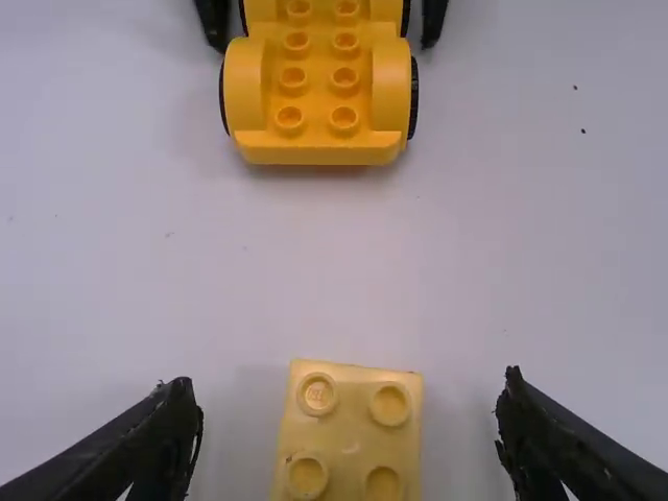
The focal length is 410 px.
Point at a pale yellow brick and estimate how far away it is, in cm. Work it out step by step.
Location: (350, 444)
Edge pixels: (280, 430), (421, 433)
Apparent size = √((421 − 280)² + (433 − 430)²) = 141 px
Real size ≈ 3.1 cm
Depth = focal length × real size / apparent size = 410 × 3.1 / 141 = 9.0 cm
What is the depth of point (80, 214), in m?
0.134
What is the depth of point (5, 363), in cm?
11.6
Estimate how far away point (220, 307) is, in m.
0.122
